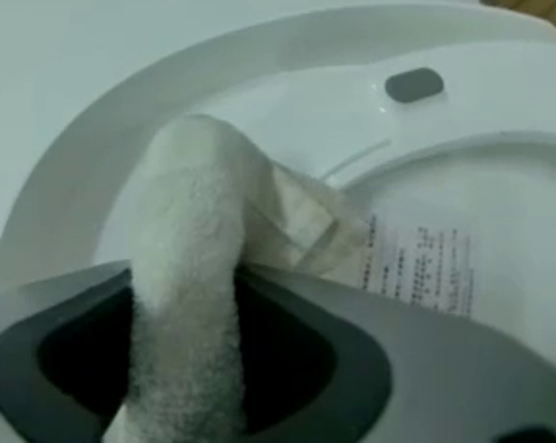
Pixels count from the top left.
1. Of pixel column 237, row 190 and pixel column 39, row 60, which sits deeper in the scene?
pixel column 39, row 60
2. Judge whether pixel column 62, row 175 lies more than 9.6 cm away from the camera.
Yep.
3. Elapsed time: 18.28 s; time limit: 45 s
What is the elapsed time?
The elapsed time is 18.28 s.
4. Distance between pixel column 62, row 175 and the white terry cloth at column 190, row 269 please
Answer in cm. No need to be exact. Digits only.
9
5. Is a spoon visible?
No, there isn't one.
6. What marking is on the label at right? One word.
Text
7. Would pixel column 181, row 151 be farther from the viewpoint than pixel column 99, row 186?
Nope.
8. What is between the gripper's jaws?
It is a white, fuzzy cloth.
